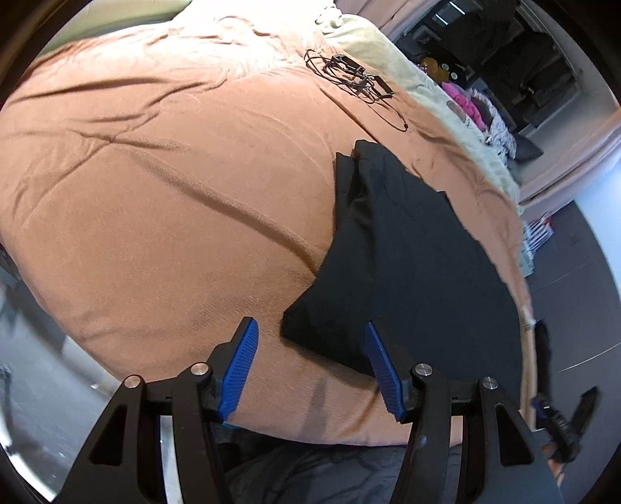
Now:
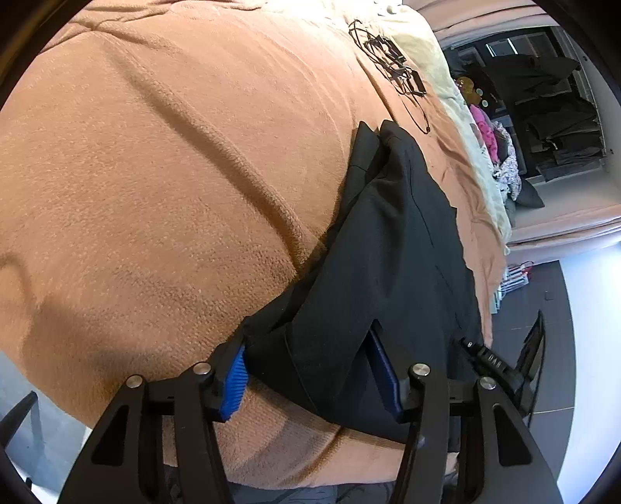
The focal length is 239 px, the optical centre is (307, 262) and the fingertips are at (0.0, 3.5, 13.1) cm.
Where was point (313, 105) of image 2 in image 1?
[297, 155]
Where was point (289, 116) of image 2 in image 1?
[283, 172]
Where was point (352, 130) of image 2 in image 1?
[332, 162]
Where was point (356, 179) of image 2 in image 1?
[341, 202]
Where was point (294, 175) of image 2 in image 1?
[299, 214]
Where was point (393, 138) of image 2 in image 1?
[361, 160]
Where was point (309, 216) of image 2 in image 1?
[317, 238]
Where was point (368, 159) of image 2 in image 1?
[348, 182]
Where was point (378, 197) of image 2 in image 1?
[356, 214]
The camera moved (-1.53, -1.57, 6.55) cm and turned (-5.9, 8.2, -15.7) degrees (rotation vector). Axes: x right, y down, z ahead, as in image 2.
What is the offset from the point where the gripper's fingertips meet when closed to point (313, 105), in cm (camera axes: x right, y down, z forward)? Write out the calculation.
Same point in image 1: (297, 155)
Lens distortion: too large to triangulate
Estimated depth ≈ 17.8 cm
Right of the camera ≈ 0.5 cm
Down from the camera ≈ -13.9 cm
Offset = (right, down, depth) − fingertips = (0.5, -13.9, 17.8) − (0.0, 3.5, 13.1) = (0.5, -17.4, 4.7) cm
Is that point where the fingertips would close? no
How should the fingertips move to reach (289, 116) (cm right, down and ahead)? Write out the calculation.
Same point in image 1: (283, 172)
Lens distortion: too large to triangulate
Estimated depth ≈ 15.2 cm
Right of the camera ≈ -1.3 cm
Down from the camera ≈ -10.7 cm
Offset = (right, down, depth) − fingertips = (-1.3, -10.7, 15.2) − (0.0, 3.5, 13.1) = (-1.3, -14.2, 2.1) cm
Is that point where the fingertips would close? no
